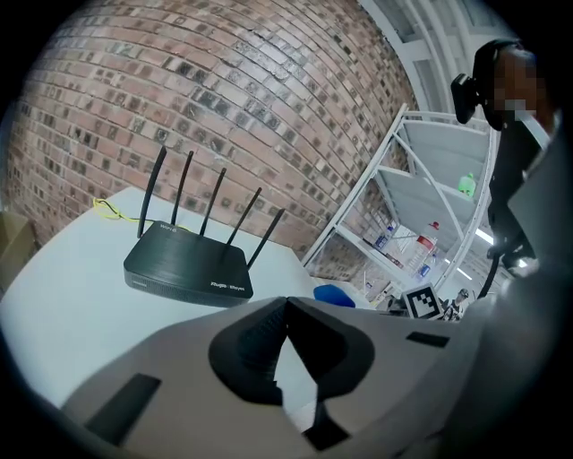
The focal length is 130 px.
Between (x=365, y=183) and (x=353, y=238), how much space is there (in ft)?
1.113

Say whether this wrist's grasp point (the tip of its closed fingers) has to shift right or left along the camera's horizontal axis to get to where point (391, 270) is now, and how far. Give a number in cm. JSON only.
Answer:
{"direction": "right", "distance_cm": 42.2}

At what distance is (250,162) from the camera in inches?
19.30

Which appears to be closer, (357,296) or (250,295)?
(250,295)

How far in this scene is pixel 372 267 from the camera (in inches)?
60.82

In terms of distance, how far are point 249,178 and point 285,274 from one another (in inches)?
16.04

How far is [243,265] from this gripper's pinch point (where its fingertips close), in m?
0.259

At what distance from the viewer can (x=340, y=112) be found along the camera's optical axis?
1.686 ft

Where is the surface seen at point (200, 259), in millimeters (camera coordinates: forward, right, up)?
(262, -186, -72)

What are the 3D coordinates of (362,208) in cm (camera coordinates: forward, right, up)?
(89.2, 55.4, 13.1)

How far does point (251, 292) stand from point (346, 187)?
29.10 inches

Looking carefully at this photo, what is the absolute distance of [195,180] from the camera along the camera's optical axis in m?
0.439

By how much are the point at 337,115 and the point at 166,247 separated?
812 millimetres

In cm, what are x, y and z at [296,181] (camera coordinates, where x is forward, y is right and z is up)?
(60.6, 5.3, 20.9)

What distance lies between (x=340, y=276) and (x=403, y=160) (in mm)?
1230

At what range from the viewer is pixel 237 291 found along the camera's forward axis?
0.831 ft

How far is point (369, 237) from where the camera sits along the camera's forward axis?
1132mm

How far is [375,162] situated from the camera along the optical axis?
0.664 m

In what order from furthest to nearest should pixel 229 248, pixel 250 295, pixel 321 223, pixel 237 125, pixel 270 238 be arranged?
1. pixel 321 223
2. pixel 270 238
3. pixel 237 125
4. pixel 229 248
5. pixel 250 295

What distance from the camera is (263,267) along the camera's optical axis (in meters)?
0.470

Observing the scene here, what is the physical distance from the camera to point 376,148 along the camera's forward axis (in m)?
0.697

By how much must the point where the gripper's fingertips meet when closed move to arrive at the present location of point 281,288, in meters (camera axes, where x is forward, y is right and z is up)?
(0.313, -0.020, -0.150)

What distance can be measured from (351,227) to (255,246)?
0.725 metres

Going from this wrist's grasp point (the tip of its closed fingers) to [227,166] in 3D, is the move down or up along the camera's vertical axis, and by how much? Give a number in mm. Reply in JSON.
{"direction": "up", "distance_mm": 282}

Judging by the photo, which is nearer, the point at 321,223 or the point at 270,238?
the point at 270,238

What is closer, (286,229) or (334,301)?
(334,301)

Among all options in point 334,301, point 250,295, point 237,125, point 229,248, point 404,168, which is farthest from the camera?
point 404,168
